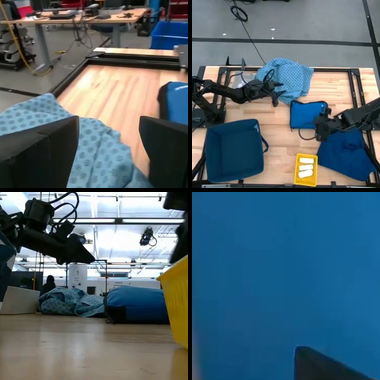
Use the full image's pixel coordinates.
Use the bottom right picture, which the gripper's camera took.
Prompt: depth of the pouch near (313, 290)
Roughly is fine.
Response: about 0.18 m

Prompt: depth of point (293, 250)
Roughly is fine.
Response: about 0.19 m

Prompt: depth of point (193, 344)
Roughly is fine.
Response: about 0.17 m

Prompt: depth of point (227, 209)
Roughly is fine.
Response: about 0.19 m

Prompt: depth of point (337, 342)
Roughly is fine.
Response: about 0.17 m

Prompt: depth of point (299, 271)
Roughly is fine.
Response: about 0.18 m

